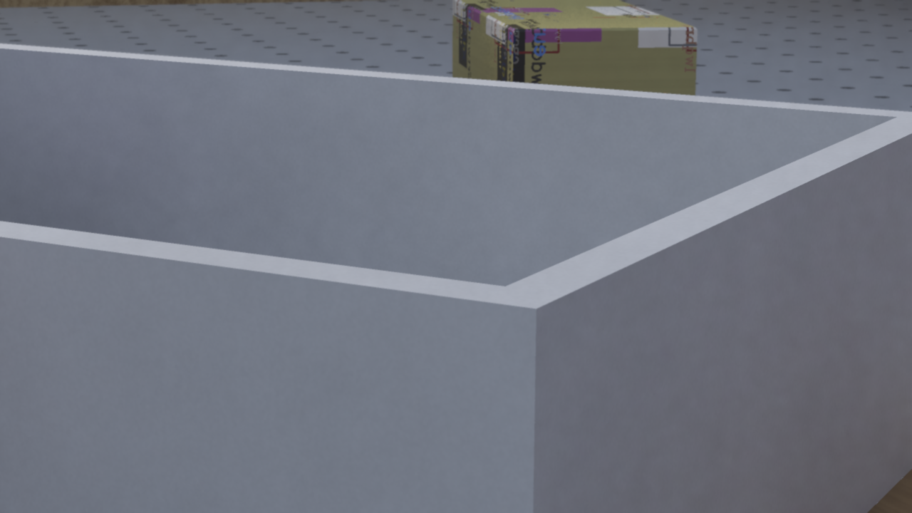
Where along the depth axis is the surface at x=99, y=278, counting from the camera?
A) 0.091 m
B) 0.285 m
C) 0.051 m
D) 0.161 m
B) 0.285 m
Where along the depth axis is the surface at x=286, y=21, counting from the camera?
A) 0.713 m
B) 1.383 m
B) 1.383 m
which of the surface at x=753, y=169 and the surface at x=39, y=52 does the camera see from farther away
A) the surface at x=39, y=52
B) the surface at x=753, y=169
A) the surface at x=39, y=52
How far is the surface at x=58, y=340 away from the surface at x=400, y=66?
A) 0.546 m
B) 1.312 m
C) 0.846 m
C) 0.846 m
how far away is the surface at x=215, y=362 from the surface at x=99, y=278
0.022 m
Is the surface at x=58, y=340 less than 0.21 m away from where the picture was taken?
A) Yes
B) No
B) No
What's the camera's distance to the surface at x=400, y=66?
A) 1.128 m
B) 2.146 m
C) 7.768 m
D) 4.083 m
A) 1.128 m
